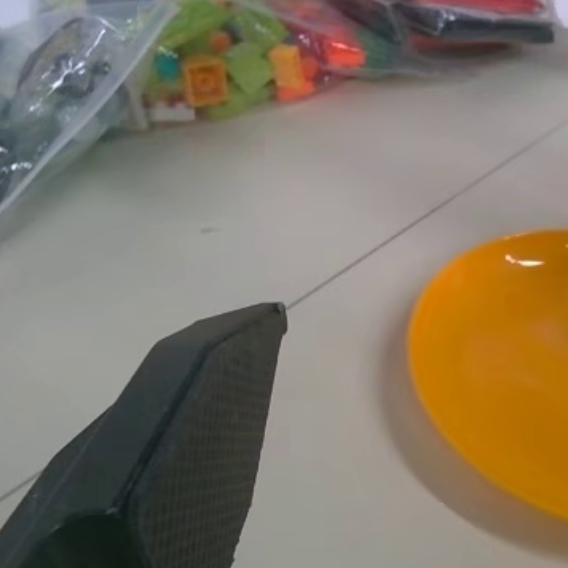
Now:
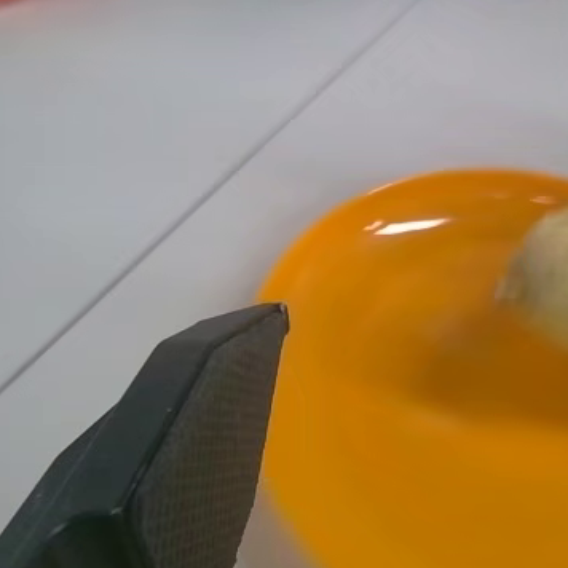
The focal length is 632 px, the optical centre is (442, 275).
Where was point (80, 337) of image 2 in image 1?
[319, 295]
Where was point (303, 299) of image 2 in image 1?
[451, 292]
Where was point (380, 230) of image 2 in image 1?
[510, 262]
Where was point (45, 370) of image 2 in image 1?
[298, 308]
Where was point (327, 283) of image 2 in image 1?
[468, 287]
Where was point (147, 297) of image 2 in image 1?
[359, 280]
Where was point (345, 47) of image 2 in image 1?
[517, 144]
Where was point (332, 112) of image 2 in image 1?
[497, 187]
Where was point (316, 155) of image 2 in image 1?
[480, 213]
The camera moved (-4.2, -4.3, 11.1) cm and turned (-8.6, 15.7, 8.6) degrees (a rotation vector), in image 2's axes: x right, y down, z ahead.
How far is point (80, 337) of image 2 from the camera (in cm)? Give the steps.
Same point in image 1: (319, 295)
Lens distortion: small
With the camera's turn undone = (319, 295) rotated by (8.6, -15.7, -8.6) degrees = (121, 231)
Shift in y = 231 − 337 = -106 px
Pixels from centre = 231 − 275 = -44 px
Depth = (focal length × move down − pixels from centre × move ahead) / shift = (632 × (-4.3) − (-44) × 11.1) / (-106) = (-2717.6 − (-488.4)) / (-106) = -2229.2 / (-106) = 21.0 cm
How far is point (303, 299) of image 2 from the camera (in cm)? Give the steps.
Same point in image 1: (451, 292)
Lens distortion: small
With the camera's turn undone = (451, 292) rotated by (8.6, -15.7, -8.6) degrees = (269, 207)
Shift in y = 207 − 299 = -92 px
Pixels from centre = 207 − 275 = -68 px
Depth = (focal length × move down − pixels from centre × move ahead) / shift = (632 × (-4.3) − (-68) × 11.1) / (-92) = (-2717.6 − (-754.8)) / (-92) = -1962.8 / (-92) = 21.3 cm
